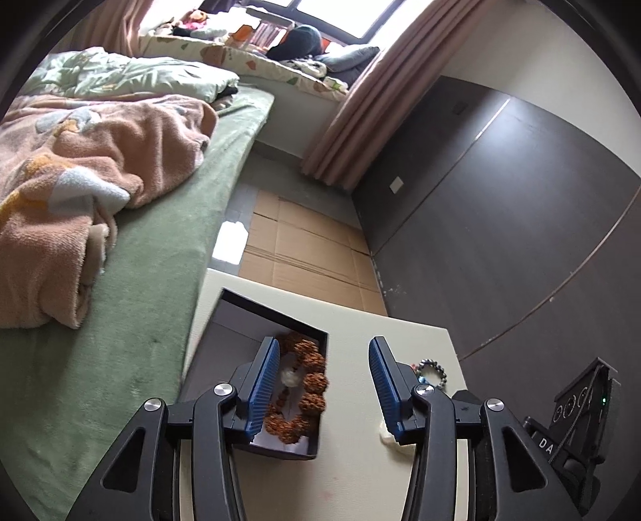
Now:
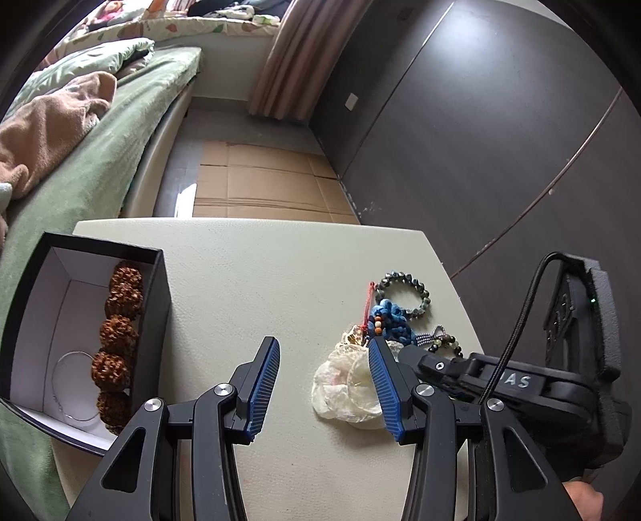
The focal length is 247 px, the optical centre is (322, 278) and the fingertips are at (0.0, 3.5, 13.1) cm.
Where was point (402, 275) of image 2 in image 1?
[431, 362]
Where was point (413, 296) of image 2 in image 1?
[435, 376]
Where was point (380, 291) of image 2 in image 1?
[418, 371]
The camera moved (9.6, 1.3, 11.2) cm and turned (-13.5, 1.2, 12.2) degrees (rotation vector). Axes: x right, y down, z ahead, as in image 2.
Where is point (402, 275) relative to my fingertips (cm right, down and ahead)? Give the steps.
In image 1: (431, 362)
Lens distortion: too large to triangulate
Depth by eye ~ 26.3 cm
Right of the camera ~ 8.9 cm
Down from the camera ~ -0.3 cm
From the fingertips = (right, down, depth) - fingertips = (8.9, -0.3, 26.3) - (0.0, 3.5, 13.1) = (8.9, -3.8, 13.2) cm
Between the fingers? no
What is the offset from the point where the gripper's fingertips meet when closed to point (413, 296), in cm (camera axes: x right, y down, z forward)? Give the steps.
In image 1: (435, 376)
Lens distortion: too large to triangulate
Depth by eye ~ 26.4 cm
Right of the camera ~ 10.2 cm
Down from the camera ~ 2.0 cm
From the fingertips = (right, down, depth) - fingertips = (10.2, 2.0, 26.4) - (0.0, 3.5, 13.1) = (10.2, -1.5, 13.3) cm
Between the fingers? no
